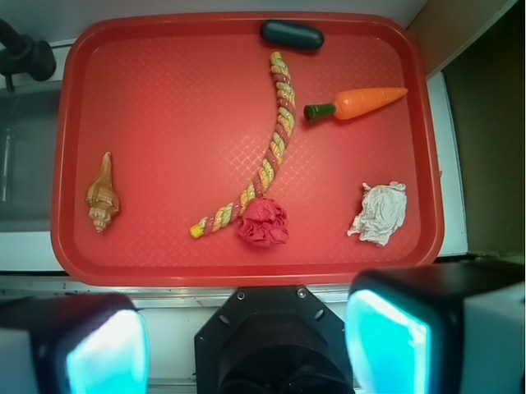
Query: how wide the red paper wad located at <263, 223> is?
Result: 1.8 inches
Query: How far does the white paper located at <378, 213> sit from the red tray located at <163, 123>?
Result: 9.7 inches
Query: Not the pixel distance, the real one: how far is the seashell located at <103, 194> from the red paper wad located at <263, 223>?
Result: 6.5 inches
